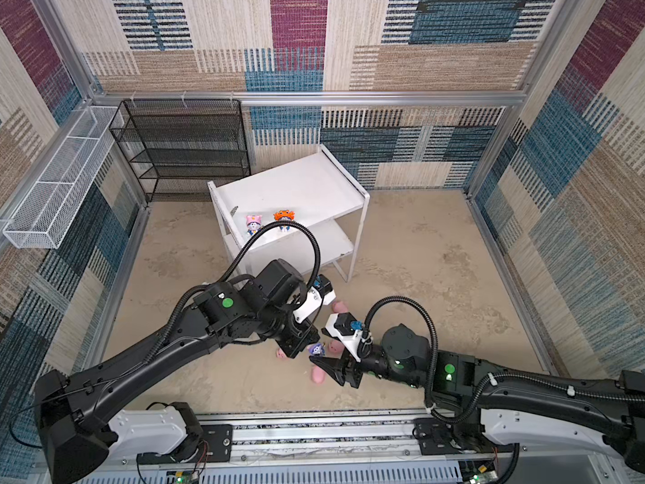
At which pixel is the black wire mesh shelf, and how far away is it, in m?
(176, 148), 1.120 m
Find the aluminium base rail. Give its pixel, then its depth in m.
(286, 451), 0.741 m
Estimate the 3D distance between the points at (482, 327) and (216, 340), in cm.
76.4
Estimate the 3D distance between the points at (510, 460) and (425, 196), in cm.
78.5
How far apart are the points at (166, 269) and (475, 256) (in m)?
0.95
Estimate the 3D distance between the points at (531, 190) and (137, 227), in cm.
125.1
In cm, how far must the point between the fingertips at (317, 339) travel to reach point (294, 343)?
10.5
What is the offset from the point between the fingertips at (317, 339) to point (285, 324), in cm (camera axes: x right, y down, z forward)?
-6.2, -6.0, -10.2
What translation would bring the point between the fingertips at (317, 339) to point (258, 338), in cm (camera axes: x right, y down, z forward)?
-10.9, -3.2, -8.8
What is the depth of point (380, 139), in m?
1.12
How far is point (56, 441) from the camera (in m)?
0.37
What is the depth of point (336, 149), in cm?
113.9
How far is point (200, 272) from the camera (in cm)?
103.4
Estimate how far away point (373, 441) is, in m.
0.77
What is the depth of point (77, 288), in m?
0.89
